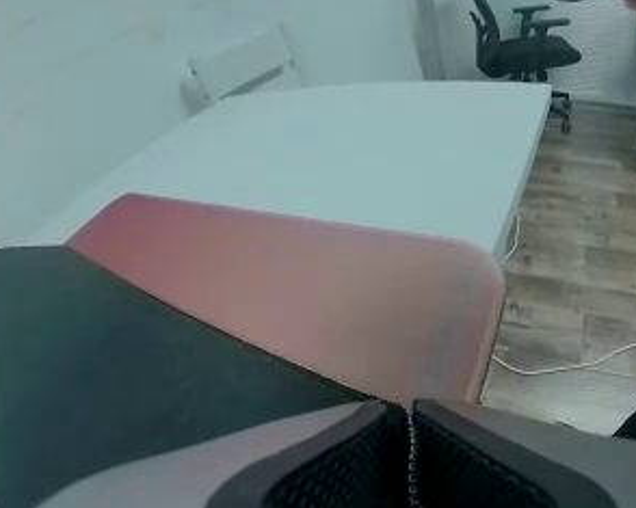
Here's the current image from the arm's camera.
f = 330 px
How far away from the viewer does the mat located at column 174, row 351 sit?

It's roughly 168 millimeters from the lens.

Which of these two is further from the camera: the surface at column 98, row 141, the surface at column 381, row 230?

My answer is the surface at column 98, row 141.

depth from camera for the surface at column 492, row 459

Close to 64 millimeters.

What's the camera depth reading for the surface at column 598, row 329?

723 millimeters from the camera.

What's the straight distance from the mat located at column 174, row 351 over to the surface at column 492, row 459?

Somewhere around 156 millimeters.

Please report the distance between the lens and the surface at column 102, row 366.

177 millimeters.

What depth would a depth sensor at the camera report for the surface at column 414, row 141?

I'd estimate 269 millimeters.

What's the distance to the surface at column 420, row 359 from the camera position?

Its depth is about 124 millimeters.

